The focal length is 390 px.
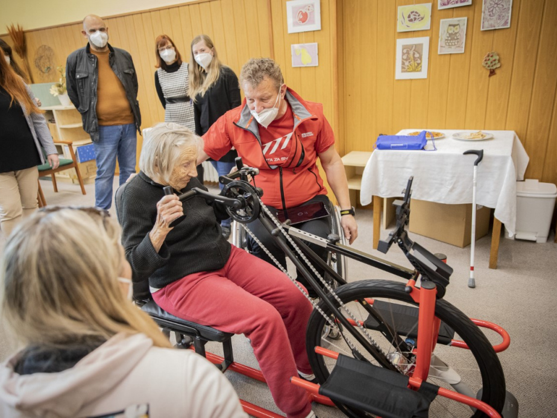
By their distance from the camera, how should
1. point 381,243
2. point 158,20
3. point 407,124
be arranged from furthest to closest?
1. point 158,20
2. point 407,124
3. point 381,243

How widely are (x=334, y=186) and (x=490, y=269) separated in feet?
4.18

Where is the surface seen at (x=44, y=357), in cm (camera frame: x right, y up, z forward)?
(-41, -26, 69)

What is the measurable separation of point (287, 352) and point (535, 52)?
2718mm

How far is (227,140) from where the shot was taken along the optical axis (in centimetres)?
197

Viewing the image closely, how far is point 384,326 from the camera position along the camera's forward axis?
1.40m

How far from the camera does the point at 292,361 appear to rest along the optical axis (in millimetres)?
1366

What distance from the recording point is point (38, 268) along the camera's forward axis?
66cm

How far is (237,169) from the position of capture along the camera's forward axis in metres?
1.52

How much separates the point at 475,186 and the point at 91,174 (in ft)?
15.1

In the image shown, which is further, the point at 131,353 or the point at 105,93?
the point at 105,93

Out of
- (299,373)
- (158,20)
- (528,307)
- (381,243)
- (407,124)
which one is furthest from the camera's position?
(158,20)

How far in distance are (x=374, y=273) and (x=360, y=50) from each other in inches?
73.6

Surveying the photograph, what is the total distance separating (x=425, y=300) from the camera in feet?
3.85

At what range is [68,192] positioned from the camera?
472cm

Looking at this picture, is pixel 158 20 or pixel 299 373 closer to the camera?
pixel 299 373

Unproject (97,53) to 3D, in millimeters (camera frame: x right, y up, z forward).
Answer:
(-1358, 1165, 2920)

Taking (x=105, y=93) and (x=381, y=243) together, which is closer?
(x=381, y=243)

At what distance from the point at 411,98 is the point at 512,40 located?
755mm

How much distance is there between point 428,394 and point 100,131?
2.88 meters

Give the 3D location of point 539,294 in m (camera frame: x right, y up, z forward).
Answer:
(1.45, -0.47, 2.23)

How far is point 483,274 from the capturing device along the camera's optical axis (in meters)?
2.47

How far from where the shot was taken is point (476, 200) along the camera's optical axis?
2508 mm
